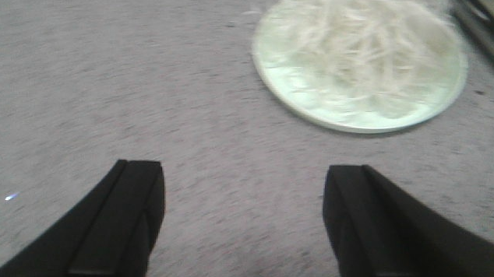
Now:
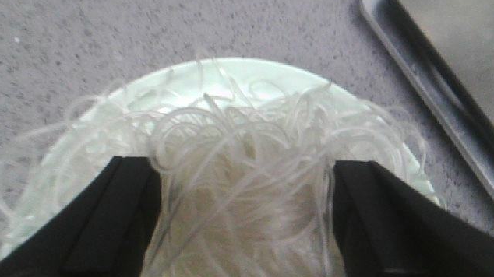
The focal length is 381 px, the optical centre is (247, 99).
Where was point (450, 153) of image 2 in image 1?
[471, 39]
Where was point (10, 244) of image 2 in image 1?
[256, 37]
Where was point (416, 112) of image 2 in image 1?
[452, 22]
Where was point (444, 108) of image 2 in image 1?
[465, 10]
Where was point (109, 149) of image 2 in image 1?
[294, 14]
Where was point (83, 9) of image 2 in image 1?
out of view
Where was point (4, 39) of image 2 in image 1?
out of view
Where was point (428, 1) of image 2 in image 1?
out of view
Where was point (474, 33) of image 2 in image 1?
out of view
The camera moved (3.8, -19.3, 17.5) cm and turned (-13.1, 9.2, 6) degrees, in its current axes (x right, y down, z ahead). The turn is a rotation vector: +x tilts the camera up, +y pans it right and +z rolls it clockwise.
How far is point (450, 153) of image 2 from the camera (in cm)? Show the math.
Same point in image 1: (471, 39)
Lens distortion: small
With the camera's turn undone = (471, 39) rotated by (13.1, -9.2, -6) degrees = (395, -67)
Shift in y = -67 - 153 = -220 px
Pixels from centre = -67 - 99 = -166 px
Depth = (focal length * move down - pixels from centre * move ahead) / shift = (381 * (-19.3) - (-166) * 17.5) / (-220) = (-7353.3 - (-2905)) / (-220) = -4448.3 / (-220) = 20.2 cm
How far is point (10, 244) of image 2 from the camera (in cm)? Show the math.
Same point in image 1: (256, 37)
Lens distortion: small
With the camera's turn undone = (256, 37) rotated by (13.1, -9.2, -6) degrees = (181, -56)
Shift in y = -56 - 244 = -300 px
Pixels from centre = -56 - 99 = -155 px
Depth = (focal length * move down - pixels from centre * move ahead) / shift = (381 * (-19.3) - (-155) * 17.5) / (-300) = (-7353.3 - (-2712.5)) / (-300) = -4640.8 / (-300) = 15.5 cm
